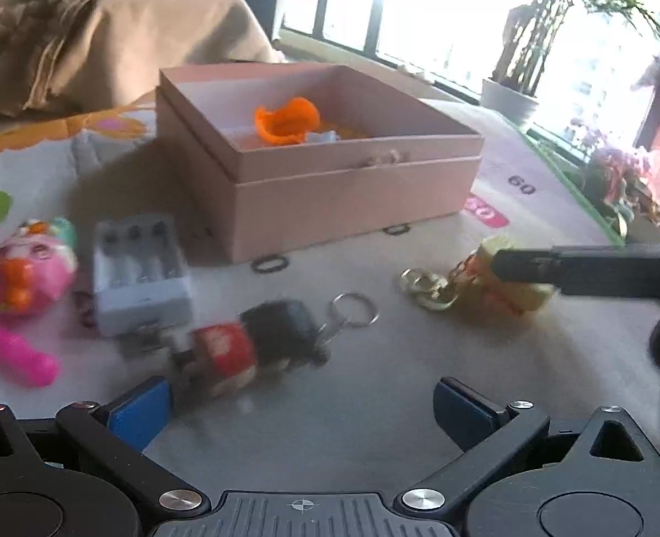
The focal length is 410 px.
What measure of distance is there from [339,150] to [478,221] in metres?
0.156

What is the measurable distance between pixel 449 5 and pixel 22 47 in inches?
97.05

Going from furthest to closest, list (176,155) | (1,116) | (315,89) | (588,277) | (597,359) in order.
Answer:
(1,116) > (315,89) > (176,155) > (597,359) > (588,277)

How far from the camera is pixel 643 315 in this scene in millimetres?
265

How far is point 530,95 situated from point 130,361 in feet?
6.566

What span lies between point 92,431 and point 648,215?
2.117m

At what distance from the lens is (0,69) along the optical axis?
0.459m

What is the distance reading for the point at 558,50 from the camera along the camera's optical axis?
162.5 cm

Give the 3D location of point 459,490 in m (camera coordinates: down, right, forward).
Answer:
(0.039, 0.024, 0.063)

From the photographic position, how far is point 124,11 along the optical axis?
18.70 inches

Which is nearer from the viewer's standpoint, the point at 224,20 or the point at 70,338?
the point at 70,338

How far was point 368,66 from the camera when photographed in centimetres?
264.0

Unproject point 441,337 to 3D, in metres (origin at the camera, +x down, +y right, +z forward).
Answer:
(0.036, 0.060, 0.212)

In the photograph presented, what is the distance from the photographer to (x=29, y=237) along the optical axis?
0.538ft

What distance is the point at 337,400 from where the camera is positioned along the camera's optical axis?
0.562 feet

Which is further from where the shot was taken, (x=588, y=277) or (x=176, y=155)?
(x=176, y=155)

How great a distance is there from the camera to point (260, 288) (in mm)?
217

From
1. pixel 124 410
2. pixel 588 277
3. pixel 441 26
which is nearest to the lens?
pixel 124 410

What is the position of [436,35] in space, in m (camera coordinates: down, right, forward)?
(-1.514, 0.716, 2.320)

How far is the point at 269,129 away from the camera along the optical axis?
13.92 inches

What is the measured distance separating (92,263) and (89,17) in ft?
1.679

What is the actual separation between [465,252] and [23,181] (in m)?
0.343

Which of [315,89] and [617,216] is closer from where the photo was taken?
[315,89]
